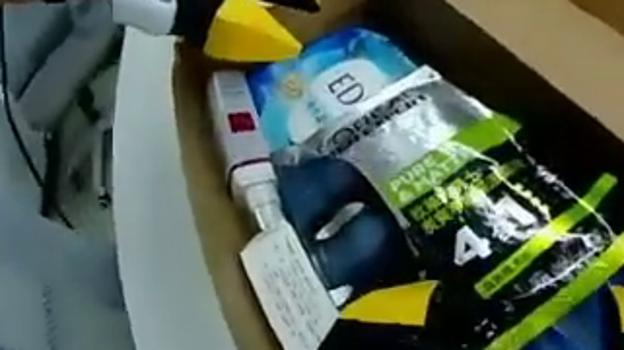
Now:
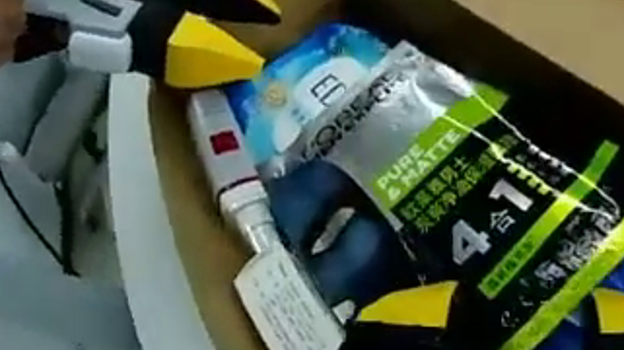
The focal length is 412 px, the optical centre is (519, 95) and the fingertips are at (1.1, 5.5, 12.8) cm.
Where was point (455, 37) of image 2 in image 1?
[472, 58]
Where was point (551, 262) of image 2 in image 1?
[545, 272]
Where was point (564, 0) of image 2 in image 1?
[573, 34]
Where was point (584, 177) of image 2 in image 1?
[583, 202]
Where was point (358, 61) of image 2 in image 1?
[377, 66]
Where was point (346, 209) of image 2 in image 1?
[356, 203]
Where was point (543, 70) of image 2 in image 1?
[550, 98]
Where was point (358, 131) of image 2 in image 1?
[376, 136]
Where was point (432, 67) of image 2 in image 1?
[452, 91]
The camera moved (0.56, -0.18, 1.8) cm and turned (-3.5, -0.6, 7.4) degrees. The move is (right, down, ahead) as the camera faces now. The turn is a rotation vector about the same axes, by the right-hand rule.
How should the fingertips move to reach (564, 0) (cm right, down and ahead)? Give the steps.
Same point in image 1: (573, 34)
Lens distortion: small
Without the rotation = (573, 34) rotated by (3.5, 0.6, -7.4) degrees = (568, 1)
Shift in x = 568 − 564 = 4 px, too small to triangulate
Depth by eye ≈ 23.2 cm
Right of the camera ≈ 2.6 cm
Down from the camera ≈ -5.5 cm
From the fingertips = (right, down, depth) − fingertips = (2.6, -5.5, 23.2) − (1.1, 5.5, 12.8) = (1.5, -11.0, 10.4) cm
Between the fingers? no
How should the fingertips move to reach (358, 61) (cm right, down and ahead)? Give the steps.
Same point in image 1: (377, 66)
Lens distortion: too large to triangulate
Depth by eye ≈ 23.6 cm
Right of the camera ≈ -9.7 cm
Down from the camera ≈ -2.1 cm
From the fingertips = (right, down, depth) − fingertips = (-9.7, -2.1, 23.6) − (1.1, 5.5, 12.8) = (-10.8, -7.6, 10.8) cm
Between the fingers? no
